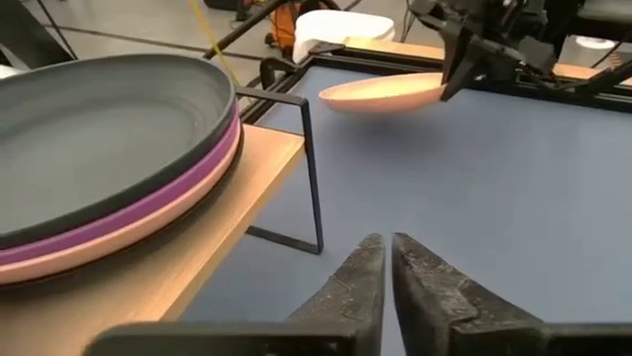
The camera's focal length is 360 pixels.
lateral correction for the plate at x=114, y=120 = Left.
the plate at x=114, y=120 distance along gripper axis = 6.1 inches.
